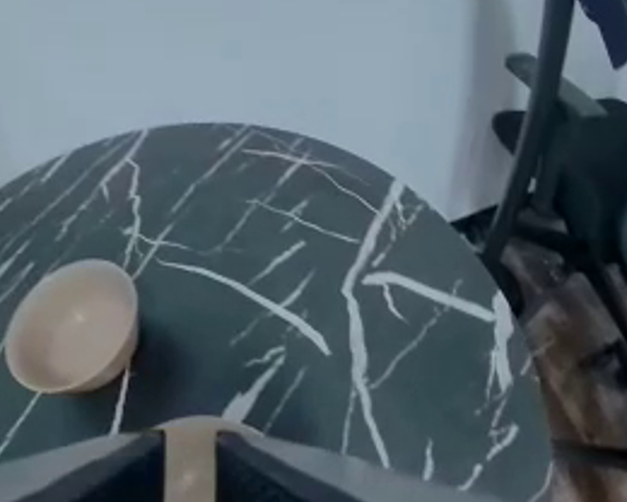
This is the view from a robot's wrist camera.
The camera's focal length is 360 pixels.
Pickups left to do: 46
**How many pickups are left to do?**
46 pickups

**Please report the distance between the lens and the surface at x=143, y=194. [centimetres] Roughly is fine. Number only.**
40

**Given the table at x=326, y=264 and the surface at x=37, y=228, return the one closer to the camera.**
table at x=326, y=264

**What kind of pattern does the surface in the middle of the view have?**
Dark marble look with white veins

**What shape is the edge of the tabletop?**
Curved, like a circle

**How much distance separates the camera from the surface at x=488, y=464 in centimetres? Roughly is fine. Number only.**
21

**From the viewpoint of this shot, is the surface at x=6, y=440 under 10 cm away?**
No.

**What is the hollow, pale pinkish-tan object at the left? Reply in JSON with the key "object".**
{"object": "bowl"}

